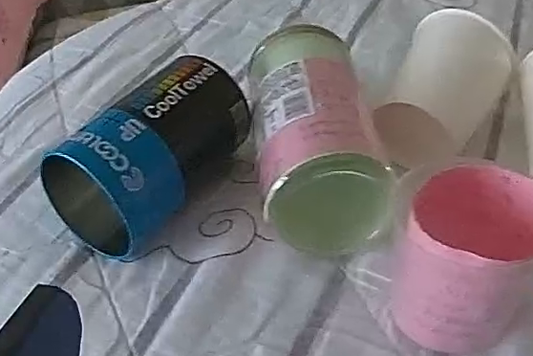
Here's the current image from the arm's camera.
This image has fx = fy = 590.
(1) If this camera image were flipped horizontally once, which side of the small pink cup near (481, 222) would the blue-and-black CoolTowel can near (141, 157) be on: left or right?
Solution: right
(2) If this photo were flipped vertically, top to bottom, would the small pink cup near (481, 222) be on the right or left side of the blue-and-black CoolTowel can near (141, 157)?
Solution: right
